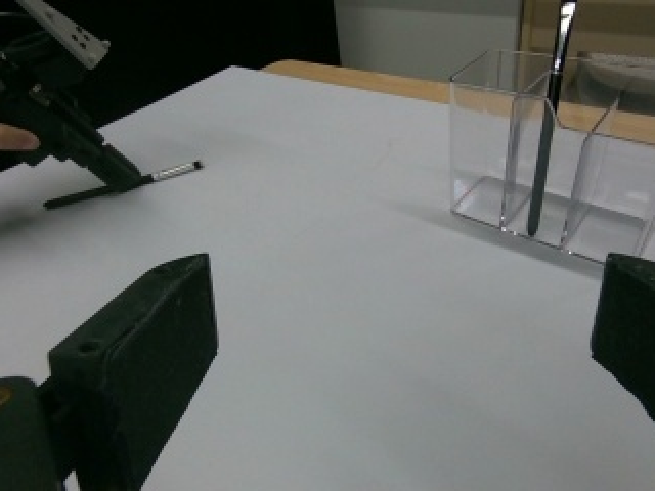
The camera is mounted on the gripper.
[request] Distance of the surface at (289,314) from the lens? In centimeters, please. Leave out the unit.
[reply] 27.9
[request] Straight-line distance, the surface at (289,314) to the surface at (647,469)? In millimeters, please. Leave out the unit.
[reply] 195
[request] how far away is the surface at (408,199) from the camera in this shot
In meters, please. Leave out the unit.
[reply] 0.348
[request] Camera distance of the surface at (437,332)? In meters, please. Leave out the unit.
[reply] 0.247
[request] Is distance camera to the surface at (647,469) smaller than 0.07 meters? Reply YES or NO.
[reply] NO
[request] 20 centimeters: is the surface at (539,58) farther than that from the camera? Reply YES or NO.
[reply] YES
